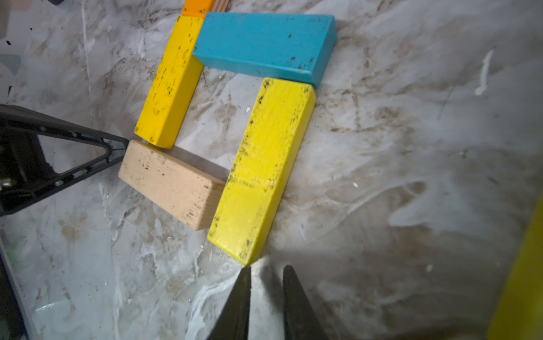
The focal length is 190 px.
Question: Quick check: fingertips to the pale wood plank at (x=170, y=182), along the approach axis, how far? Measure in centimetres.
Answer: about 4.2 centimetres

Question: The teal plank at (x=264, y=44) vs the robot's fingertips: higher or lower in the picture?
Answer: higher

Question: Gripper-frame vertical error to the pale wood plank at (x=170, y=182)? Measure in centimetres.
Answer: up by 2.6 centimetres

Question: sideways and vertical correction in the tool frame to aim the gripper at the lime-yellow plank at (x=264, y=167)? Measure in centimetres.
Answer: left by 0.2 centimetres, up by 4.5 centimetres

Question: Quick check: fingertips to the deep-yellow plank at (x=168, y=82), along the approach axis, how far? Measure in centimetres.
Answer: about 8.5 centimetres

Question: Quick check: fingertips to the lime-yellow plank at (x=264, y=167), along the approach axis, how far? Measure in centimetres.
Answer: about 2.4 centimetres

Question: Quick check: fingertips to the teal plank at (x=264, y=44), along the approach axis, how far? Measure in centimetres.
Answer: about 6.1 centimetres

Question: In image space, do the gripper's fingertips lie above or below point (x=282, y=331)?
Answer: above

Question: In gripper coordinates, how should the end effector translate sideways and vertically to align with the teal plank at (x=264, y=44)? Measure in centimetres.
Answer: left by 0.3 centimetres, up by 9.8 centimetres

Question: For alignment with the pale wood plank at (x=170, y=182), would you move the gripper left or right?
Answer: left

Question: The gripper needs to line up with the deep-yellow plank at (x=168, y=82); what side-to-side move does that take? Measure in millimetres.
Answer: left by 72 millimetres

